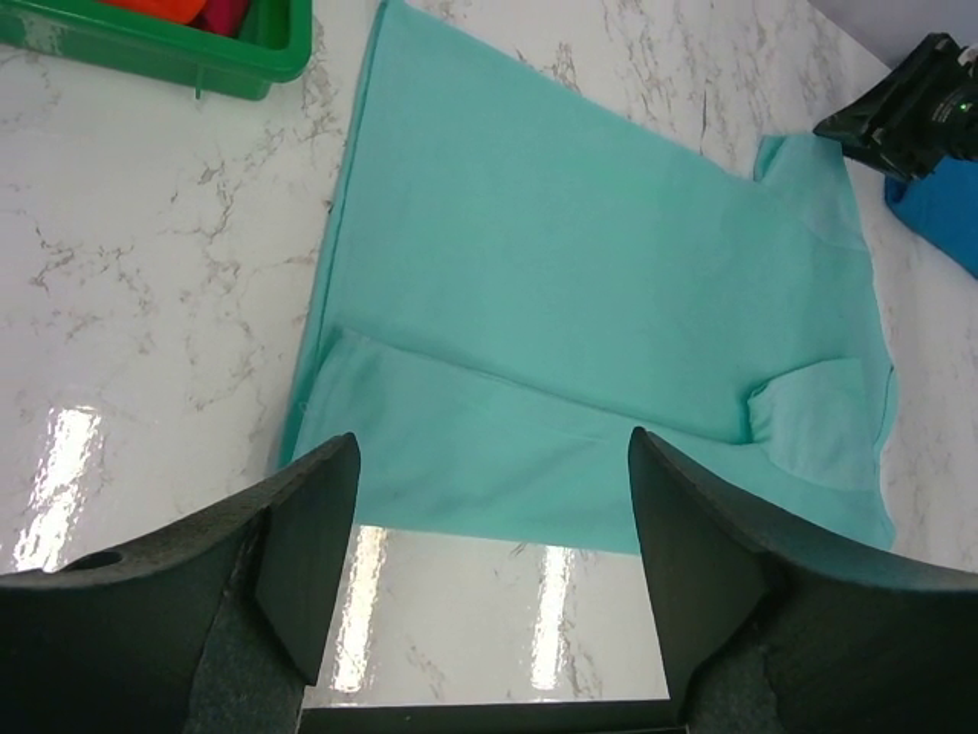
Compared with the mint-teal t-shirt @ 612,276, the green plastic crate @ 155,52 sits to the left in the photo.
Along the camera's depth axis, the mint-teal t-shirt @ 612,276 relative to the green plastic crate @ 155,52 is farther.
